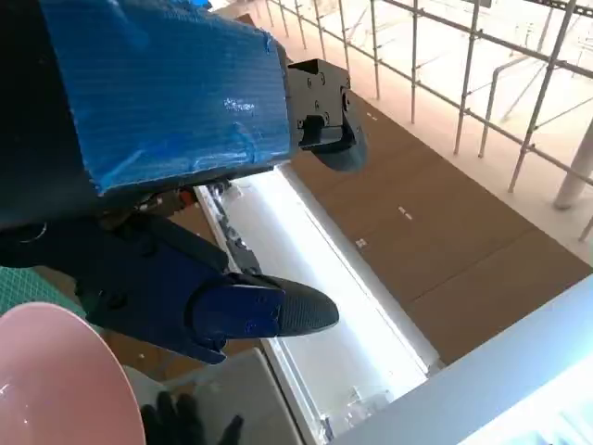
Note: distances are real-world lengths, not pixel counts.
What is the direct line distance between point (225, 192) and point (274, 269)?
About 0.94 meters, straight-line.
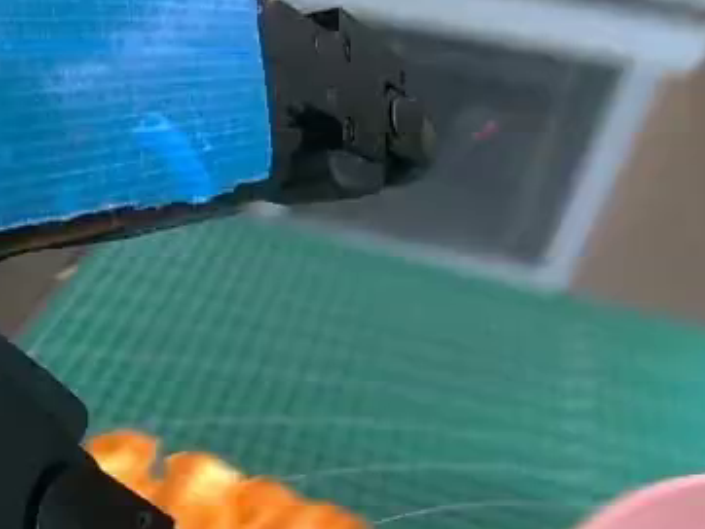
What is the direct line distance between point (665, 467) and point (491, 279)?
About 0.14 meters, straight-line.
